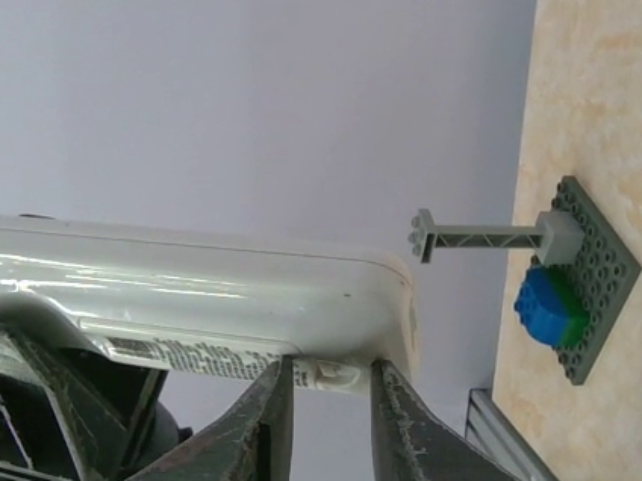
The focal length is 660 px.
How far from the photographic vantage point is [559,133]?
1.918 ft

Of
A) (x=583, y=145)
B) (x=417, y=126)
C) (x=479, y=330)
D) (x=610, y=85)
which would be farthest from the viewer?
(x=479, y=330)

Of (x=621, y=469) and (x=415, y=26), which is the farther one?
(x=415, y=26)

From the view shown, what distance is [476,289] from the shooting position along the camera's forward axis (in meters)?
0.750

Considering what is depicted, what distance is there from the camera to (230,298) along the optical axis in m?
0.140

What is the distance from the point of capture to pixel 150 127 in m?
0.668

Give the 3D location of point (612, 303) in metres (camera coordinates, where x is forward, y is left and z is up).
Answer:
(0.484, -0.221, -0.048)

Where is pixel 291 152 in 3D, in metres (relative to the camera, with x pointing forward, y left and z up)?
(0.690, 0.030, 0.091)

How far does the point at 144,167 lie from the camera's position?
0.676 m

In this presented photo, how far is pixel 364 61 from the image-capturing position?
67.7 centimetres

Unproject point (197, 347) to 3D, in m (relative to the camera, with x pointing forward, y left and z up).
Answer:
(0.152, 0.029, -0.025)

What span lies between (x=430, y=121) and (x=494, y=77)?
0.081 metres

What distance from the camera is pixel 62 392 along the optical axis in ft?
0.592

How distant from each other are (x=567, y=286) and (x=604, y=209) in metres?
0.070

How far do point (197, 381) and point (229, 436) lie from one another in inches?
26.07

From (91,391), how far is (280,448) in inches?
3.62

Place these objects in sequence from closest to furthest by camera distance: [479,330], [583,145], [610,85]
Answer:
[610,85]
[583,145]
[479,330]

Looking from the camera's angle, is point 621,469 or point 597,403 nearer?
point 621,469

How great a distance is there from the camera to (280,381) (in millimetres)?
125

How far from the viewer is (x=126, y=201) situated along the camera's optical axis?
2.238 feet

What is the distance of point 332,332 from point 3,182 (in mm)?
619

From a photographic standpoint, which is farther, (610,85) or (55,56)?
(55,56)

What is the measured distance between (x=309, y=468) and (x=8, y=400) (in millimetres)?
633
